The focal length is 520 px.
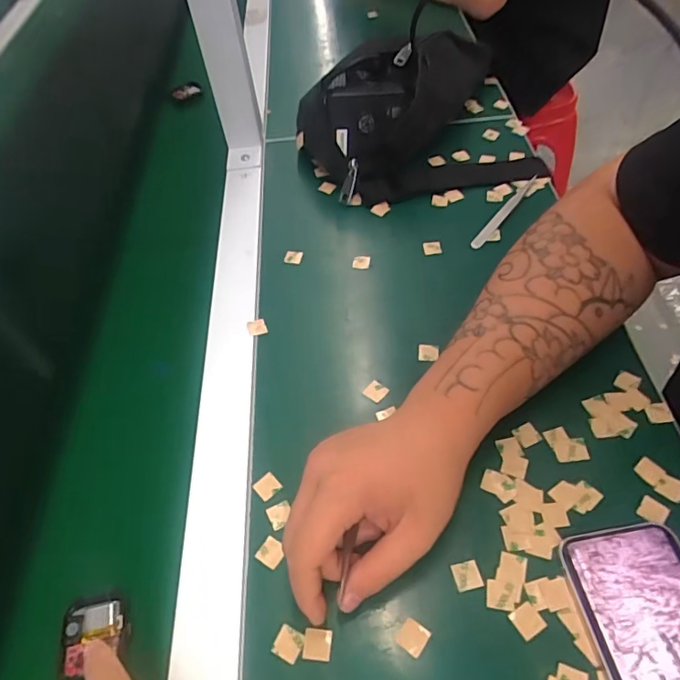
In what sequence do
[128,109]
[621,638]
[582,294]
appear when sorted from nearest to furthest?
[621,638], [582,294], [128,109]

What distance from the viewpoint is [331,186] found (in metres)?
0.55

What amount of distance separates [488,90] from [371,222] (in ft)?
0.96

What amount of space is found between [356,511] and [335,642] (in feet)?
0.28

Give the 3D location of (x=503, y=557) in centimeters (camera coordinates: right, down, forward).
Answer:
(10.0, 13.3, 31.5)

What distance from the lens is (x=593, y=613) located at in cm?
28.7

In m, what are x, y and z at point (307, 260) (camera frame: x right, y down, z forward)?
(-0.031, -0.075, 0.488)

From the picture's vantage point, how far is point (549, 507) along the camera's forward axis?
0.33 meters

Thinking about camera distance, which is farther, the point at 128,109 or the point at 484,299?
the point at 128,109

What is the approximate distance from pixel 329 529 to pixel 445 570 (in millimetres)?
91

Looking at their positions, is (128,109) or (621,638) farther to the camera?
(128,109)

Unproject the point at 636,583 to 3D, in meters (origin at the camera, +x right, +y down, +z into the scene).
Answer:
(0.170, 0.139, 0.295)

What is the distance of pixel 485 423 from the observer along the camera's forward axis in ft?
1.05

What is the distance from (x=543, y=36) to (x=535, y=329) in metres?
0.88

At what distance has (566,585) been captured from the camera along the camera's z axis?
11.86 inches

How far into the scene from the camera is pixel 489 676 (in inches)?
10.90

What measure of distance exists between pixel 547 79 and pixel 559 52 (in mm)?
52

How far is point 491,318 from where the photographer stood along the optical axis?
0.36 meters

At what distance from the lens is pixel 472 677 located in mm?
276

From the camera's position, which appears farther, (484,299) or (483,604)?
(484,299)

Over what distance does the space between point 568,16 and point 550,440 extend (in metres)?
0.97

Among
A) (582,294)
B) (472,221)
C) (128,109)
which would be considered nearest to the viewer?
(582,294)

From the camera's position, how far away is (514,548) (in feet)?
1.04
